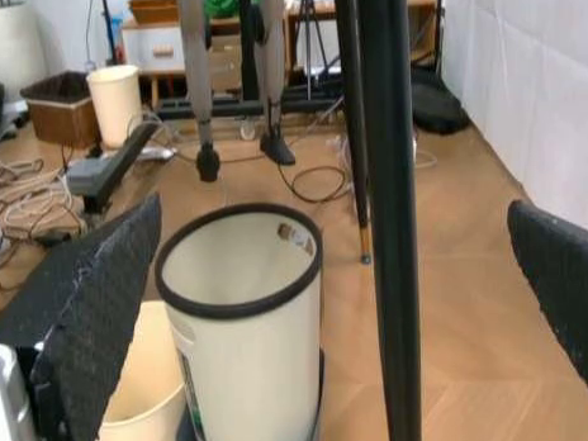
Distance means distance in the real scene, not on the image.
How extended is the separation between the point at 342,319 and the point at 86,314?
3.541 ft

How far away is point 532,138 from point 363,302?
0.729m

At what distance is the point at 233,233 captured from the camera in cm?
66.2

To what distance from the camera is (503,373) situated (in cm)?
95.5

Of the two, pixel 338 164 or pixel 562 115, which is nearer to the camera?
pixel 562 115

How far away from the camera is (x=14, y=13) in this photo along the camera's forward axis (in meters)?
2.366

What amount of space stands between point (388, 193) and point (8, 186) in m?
2.021

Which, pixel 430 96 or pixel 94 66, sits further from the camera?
pixel 94 66

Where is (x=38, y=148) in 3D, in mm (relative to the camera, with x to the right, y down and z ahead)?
(-1374, -290, 2186)

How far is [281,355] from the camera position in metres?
0.506

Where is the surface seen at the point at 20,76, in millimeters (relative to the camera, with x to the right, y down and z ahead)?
(-1675, -663, 2476)

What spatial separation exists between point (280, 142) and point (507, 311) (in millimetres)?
797

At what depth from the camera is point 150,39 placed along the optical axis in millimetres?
2386

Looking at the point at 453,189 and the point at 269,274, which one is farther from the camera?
the point at 453,189

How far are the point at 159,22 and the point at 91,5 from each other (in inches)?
26.94

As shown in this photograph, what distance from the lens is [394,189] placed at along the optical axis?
0.411 m

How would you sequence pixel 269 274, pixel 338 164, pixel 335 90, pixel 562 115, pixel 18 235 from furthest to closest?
pixel 335 90 → pixel 338 164 → pixel 18 235 → pixel 562 115 → pixel 269 274

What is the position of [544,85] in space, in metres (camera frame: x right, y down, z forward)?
(0.779, -0.315, 1.261)

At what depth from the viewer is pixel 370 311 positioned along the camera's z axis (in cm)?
114.0

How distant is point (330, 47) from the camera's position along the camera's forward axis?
7.990ft

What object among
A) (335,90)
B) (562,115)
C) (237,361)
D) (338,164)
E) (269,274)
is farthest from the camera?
(335,90)

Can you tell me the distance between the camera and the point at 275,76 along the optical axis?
4.372 ft

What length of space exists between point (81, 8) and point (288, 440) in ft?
9.411
